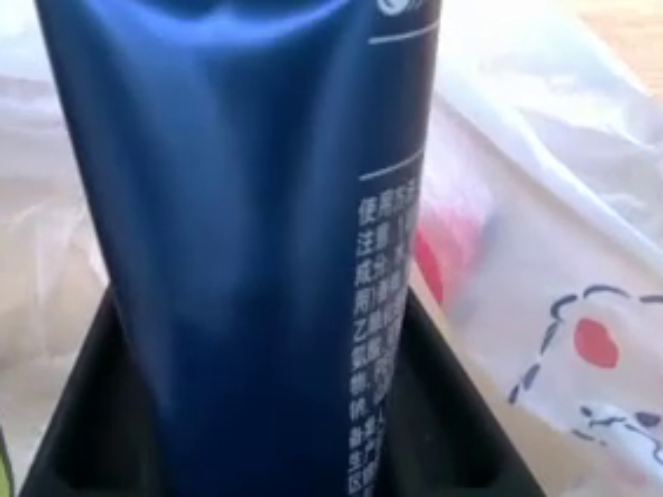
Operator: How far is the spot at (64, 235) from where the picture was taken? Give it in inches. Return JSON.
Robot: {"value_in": 7.7}
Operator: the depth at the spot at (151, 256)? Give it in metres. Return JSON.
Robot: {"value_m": 0.064}
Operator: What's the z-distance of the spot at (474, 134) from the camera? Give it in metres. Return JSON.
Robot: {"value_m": 0.158}
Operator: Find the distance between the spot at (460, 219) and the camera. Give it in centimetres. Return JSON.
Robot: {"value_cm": 16.4}
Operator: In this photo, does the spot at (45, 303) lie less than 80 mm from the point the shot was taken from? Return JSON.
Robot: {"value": false}
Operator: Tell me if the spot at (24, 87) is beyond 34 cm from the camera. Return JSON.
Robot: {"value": false}
